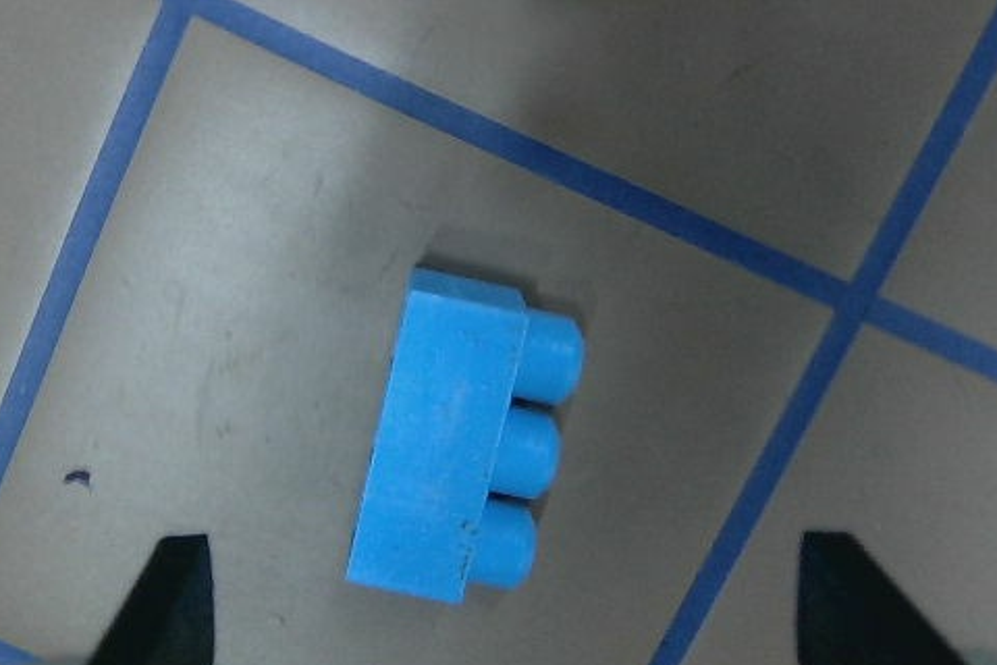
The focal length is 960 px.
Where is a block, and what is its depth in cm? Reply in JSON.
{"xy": [466, 447], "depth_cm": 29.4}
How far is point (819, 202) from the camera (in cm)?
31.3
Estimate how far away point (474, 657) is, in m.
0.34
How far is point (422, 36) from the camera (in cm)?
30.5
